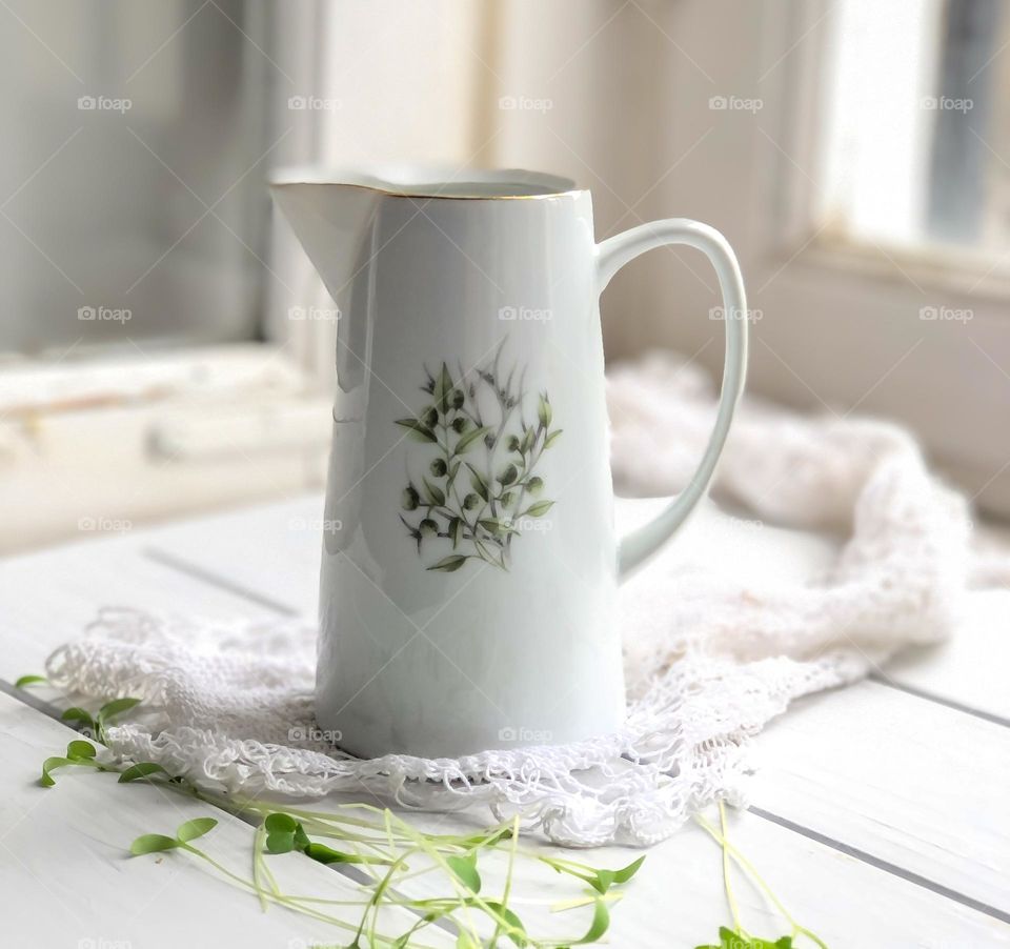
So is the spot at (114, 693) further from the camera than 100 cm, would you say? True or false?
false

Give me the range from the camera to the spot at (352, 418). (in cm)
66.2 cm, roughly.

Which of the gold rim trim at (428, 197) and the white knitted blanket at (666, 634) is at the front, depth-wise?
The gold rim trim sits closer.

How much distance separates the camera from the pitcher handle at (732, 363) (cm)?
That's 67.0 cm.

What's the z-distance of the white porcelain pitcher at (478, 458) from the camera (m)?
0.644 m or so.

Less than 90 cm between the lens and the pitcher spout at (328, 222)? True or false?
true

